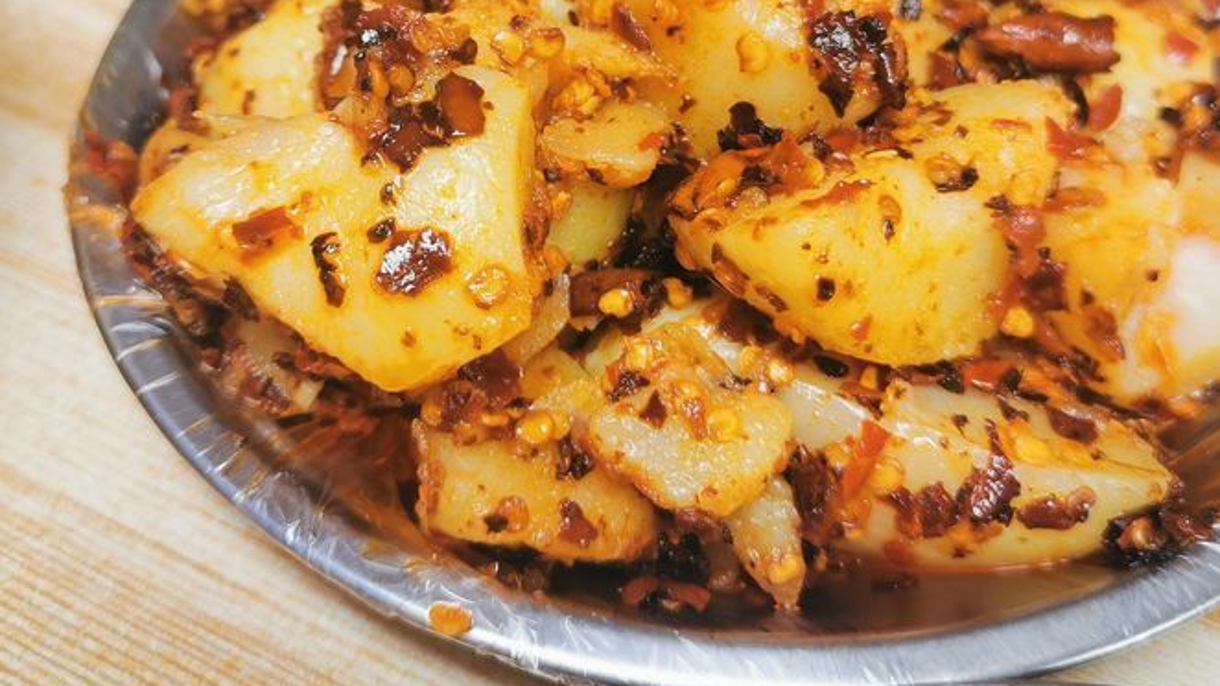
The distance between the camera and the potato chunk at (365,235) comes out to 24.6 centimeters.
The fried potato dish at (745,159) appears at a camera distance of 26.6 centimeters.
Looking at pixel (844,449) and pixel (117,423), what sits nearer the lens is pixel (844,449).
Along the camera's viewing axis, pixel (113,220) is 28.3 centimeters out.
